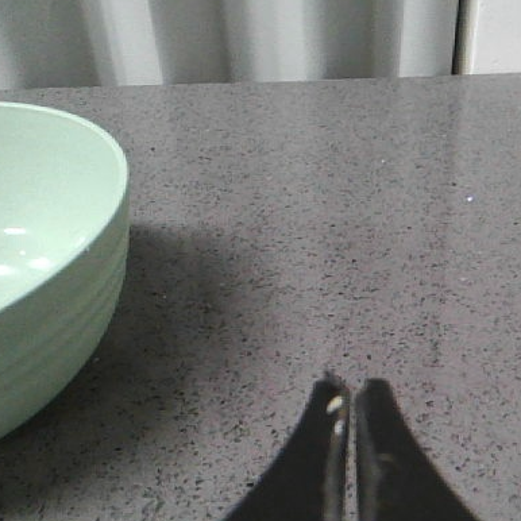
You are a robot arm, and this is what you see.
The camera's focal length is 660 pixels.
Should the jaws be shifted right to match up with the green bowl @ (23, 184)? no
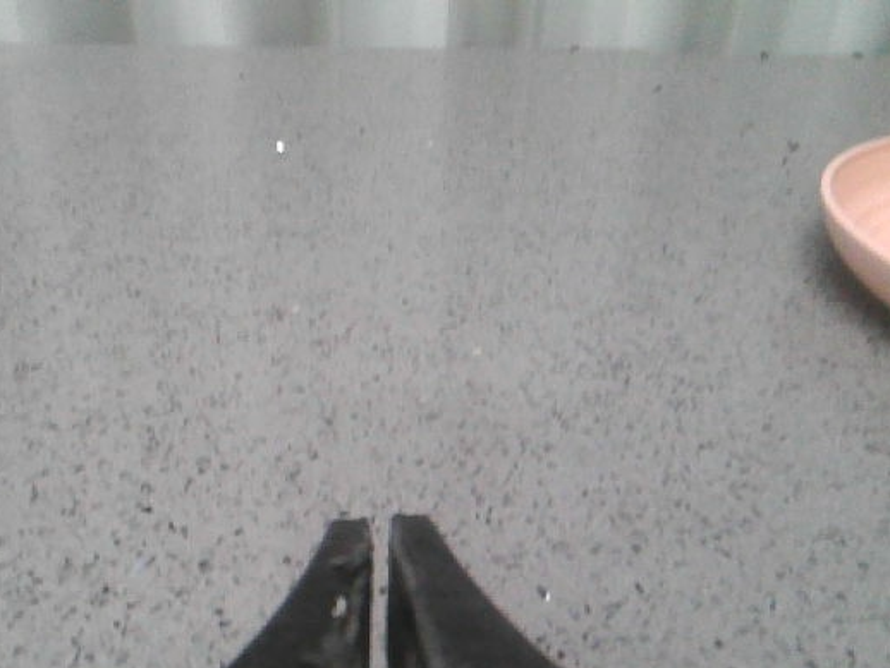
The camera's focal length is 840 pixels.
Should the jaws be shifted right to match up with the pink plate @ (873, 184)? yes
